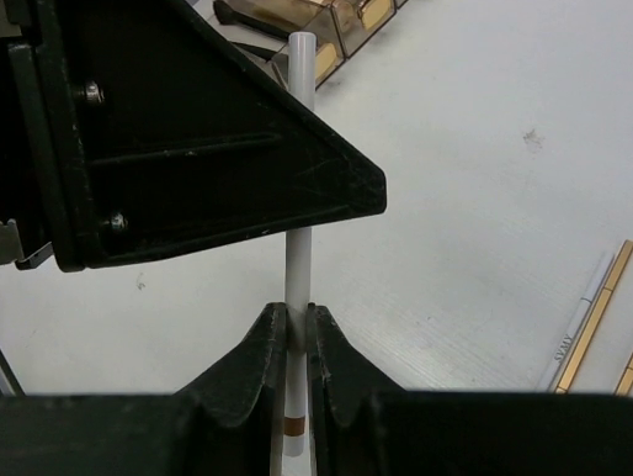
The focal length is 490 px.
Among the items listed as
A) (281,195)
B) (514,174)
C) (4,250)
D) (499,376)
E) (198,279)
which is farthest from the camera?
(198,279)

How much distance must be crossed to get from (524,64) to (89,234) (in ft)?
1.40

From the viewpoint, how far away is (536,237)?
1.150ft

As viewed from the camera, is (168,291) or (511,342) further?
(168,291)

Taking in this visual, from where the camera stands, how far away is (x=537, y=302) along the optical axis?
328 mm

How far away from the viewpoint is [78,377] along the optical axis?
402 millimetres

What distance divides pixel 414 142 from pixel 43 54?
35.8cm

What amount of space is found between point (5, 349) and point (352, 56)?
0.44m

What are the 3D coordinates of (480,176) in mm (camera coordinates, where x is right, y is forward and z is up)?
(129, 389, 48)

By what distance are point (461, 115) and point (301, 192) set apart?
333mm

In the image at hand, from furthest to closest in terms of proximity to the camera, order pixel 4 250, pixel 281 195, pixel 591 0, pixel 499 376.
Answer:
1. pixel 591 0
2. pixel 499 376
3. pixel 281 195
4. pixel 4 250

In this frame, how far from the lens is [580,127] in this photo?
384 millimetres

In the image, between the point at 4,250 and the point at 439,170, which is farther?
the point at 439,170

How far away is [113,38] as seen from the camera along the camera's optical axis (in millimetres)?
108

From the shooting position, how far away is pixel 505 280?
34.1 centimetres

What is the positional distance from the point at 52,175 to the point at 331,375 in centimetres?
7.3

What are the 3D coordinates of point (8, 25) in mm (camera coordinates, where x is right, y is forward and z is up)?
(-62, 95, 43)

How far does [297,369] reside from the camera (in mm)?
144

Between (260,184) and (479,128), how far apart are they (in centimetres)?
33.0

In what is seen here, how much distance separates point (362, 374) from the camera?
8.9cm

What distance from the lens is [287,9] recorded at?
51.7 cm

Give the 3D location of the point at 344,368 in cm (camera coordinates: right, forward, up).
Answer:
(0.5, 9.3, -2.5)

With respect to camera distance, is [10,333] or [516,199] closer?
[516,199]
